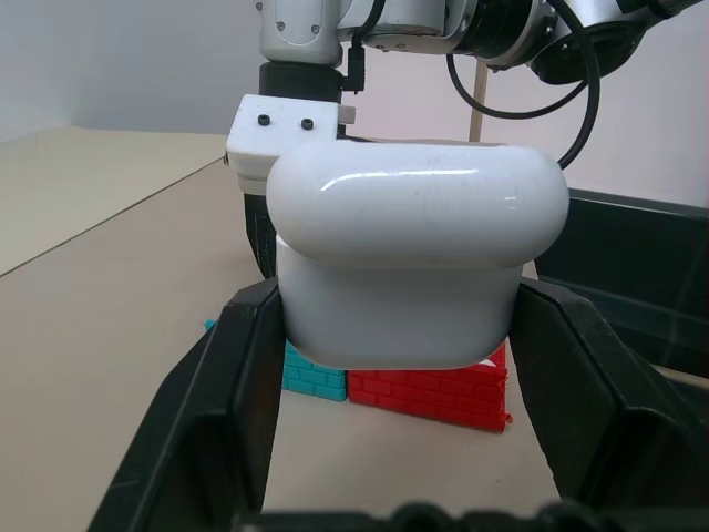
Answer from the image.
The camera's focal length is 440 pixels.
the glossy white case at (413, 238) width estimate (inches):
1.9
